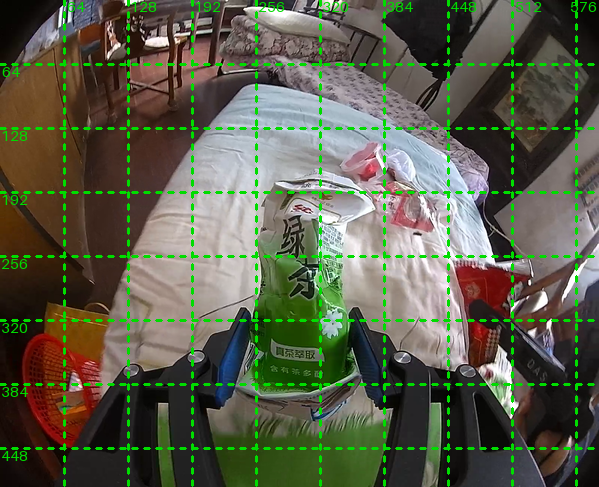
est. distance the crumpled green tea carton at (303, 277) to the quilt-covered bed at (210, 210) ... 135 mm
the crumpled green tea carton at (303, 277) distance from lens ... 91 mm
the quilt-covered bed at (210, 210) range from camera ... 189 mm
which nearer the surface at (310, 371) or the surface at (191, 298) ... the surface at (310, 371)
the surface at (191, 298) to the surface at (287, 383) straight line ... 95 mm
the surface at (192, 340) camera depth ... 127 mm
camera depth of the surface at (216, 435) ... 93 mm
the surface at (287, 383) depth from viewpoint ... 89 mm
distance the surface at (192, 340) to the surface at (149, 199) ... 830 mm
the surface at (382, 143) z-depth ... 323 mm
